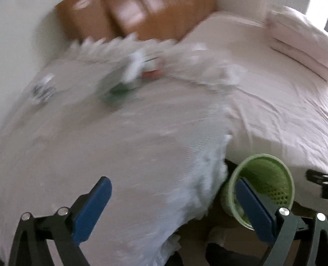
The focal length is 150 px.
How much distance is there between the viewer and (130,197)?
0.574ft

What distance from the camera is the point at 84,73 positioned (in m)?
0.31

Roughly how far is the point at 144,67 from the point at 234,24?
49.75 inches

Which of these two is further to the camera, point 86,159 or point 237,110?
point 237,110

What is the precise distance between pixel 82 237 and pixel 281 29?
126.1 centimetres

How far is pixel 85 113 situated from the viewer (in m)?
0.25

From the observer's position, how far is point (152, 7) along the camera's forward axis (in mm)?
529

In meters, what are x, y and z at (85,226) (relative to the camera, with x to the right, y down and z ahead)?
(-0.046, 0.052, 0.066)

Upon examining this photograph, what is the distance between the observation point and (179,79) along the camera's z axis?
9.84 inches

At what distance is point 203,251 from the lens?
72.7 cm

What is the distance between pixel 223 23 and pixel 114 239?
4.697ft

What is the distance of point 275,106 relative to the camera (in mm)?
569

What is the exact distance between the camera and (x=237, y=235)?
0.74 meters

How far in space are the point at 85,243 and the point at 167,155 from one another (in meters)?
0.17

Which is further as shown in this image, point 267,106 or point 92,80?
point 267,106

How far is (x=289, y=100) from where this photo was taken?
57.7 cm

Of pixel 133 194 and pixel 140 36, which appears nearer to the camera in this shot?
pixel 133 194

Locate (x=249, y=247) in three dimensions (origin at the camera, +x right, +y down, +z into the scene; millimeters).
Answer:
(551, 756, 680)

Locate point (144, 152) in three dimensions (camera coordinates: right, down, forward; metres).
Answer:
(-0.026, 0.025, 0.200)

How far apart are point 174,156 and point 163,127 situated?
45 mm

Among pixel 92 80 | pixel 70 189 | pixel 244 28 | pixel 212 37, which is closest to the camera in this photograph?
pixel 70 189

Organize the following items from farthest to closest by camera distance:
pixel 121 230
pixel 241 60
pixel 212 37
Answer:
pixel 212 37, pixel 241 60, pixel 121 230

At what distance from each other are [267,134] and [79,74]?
664mm
